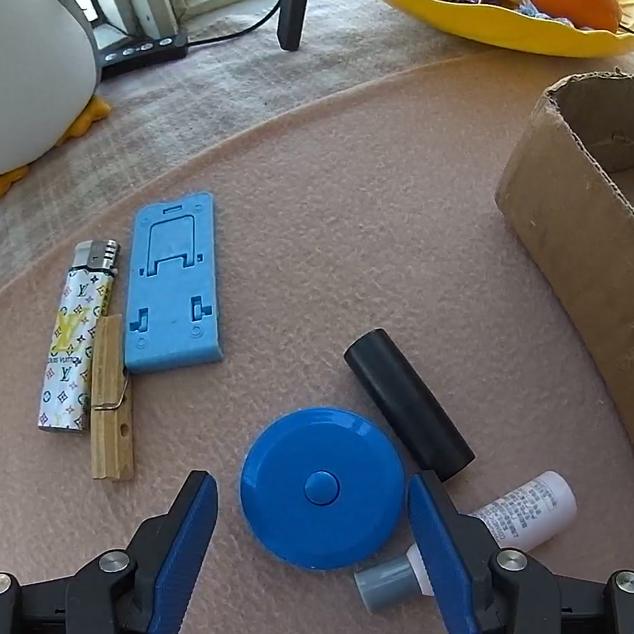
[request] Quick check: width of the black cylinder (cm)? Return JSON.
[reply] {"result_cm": 1.6}
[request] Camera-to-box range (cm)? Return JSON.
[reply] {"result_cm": 10.1}
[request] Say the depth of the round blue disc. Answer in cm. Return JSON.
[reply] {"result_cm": 11.9}
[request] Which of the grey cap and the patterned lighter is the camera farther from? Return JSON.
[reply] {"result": "patterned lighter"}
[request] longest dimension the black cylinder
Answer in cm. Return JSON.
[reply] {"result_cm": 5.2}
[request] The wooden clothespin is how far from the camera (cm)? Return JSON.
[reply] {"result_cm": 13.4}
